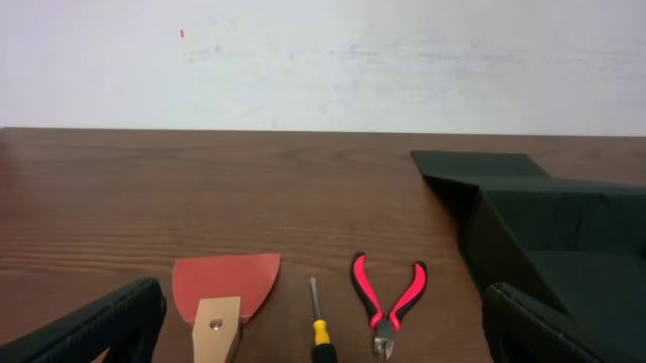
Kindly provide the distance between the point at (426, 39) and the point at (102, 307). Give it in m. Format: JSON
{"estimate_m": 0.636}

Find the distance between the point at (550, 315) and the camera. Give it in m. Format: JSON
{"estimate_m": 0.072}

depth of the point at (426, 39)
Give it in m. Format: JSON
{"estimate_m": 0.591}

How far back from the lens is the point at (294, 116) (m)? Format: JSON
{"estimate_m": 0.648}

